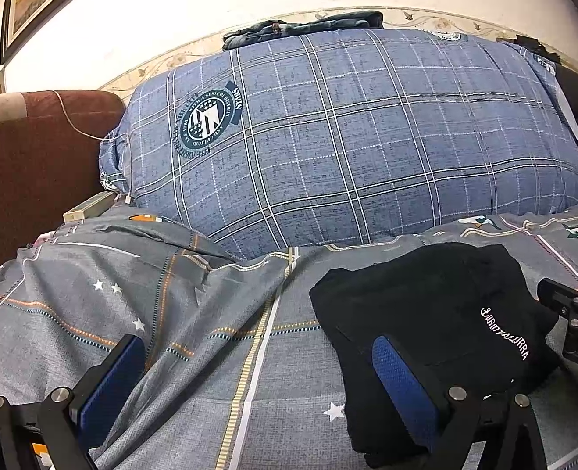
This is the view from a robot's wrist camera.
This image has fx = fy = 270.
camera depth of the big blue plaid pillow at (337, 136) (m): 0.458
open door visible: False
